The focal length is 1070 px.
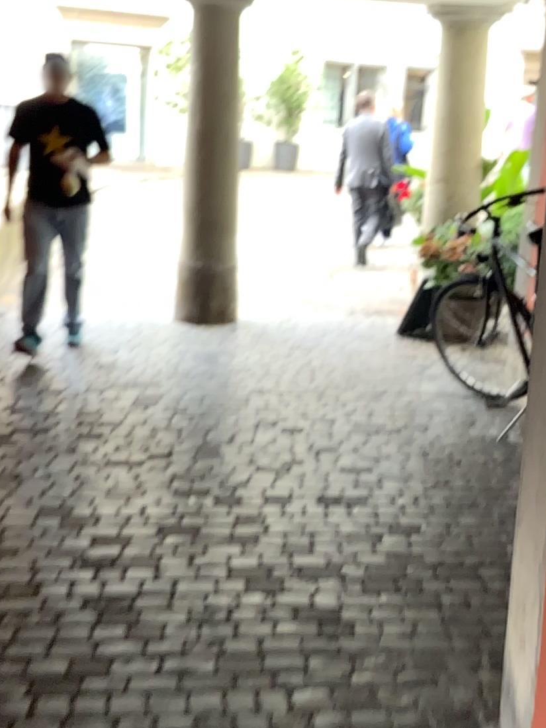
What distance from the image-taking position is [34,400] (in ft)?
16.1

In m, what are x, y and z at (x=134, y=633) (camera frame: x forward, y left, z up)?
(2.85, 0.37, -0.71)

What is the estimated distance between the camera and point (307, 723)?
2476mm

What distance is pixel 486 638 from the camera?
2.88 m

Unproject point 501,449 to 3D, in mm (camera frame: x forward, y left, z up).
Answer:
(4518, -974, -366)

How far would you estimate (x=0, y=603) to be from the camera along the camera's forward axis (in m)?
2.99

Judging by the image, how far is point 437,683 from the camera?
8.71ft

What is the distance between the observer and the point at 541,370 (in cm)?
175

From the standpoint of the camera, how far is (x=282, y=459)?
14.2ft

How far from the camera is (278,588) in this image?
3.17 m

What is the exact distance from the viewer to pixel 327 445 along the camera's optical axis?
4.51 metres

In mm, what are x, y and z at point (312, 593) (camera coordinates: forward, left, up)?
(3148, -118, -677)
